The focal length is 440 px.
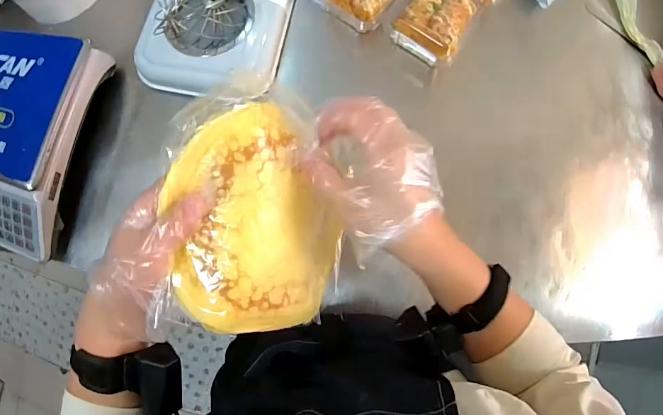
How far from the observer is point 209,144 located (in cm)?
29.2

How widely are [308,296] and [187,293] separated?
0.10m

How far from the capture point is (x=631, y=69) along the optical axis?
0.65 meters

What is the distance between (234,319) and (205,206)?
8.8 centimetres

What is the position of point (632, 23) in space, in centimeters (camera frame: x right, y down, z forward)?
(60.0, -31.3, 64.1)

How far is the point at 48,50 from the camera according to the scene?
0.50 m

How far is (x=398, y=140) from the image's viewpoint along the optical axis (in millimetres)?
308

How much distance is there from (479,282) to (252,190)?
0.19 metres

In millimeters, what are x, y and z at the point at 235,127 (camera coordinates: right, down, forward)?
(-67, -55, 296)

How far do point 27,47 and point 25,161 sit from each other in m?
0.19

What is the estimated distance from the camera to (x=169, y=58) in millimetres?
579

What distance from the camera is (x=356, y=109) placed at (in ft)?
1.06

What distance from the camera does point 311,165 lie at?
32.3 cm

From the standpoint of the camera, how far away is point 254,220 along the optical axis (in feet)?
1.01

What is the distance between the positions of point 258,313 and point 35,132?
1.324ft

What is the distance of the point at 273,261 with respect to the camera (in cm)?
32.2

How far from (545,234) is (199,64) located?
0.57m

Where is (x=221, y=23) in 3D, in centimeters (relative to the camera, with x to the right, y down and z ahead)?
(-15.8, -26.6, 57.8)
